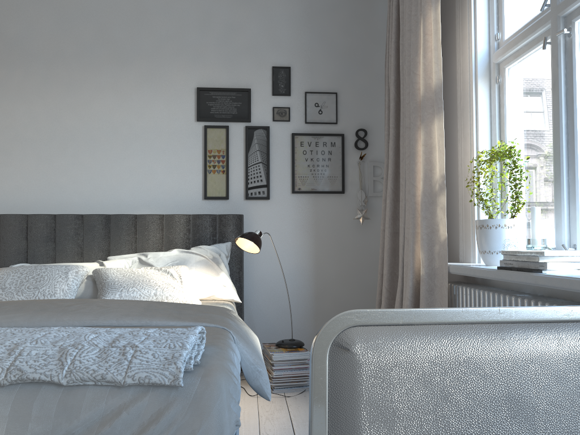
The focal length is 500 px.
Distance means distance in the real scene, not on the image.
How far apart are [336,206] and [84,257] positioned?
1676 millimetres

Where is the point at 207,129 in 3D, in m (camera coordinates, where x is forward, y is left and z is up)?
(3.41, 0.56, 0.66)

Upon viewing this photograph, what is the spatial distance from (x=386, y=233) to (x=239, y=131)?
4.04 ft

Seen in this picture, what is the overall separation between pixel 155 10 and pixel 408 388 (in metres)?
3.53

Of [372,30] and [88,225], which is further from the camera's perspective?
[372,30]

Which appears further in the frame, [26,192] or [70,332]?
[26,192]

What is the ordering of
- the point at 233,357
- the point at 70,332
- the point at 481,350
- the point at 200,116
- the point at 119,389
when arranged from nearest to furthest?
the point at 481,350, the point at 119,389, the point at 70,332, the point at 233,357, the point at 200,116

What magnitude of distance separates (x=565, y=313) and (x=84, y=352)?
3.75ft

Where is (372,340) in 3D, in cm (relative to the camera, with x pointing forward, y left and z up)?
(45, -7, -10)

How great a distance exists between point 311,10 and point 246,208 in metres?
1.46

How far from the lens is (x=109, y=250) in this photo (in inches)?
125

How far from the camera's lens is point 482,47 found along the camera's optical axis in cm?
254

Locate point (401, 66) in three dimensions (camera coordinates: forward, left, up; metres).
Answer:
(2.98, -0.66, 0.95)

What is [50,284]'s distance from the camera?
249 cm

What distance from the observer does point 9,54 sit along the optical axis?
10.9ft

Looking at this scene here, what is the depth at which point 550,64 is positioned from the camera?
83.7 inches

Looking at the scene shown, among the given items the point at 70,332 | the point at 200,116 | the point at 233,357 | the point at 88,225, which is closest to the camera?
the point at 70,332

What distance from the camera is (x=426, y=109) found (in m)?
2.56

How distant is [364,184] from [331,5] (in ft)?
4.19

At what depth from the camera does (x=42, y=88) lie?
3.33 meters

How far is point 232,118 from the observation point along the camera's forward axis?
342cm

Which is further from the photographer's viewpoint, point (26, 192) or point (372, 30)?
point (372, 30)

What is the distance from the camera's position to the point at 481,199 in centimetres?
240
